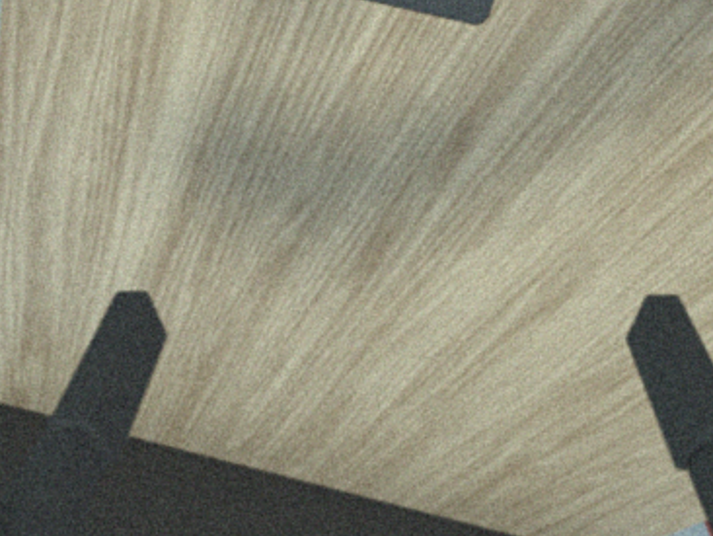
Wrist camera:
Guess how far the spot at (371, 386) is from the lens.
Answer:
27.3 inches.
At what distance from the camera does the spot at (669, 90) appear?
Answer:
15.3 inches.
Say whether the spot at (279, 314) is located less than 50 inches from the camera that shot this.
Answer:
Yes.
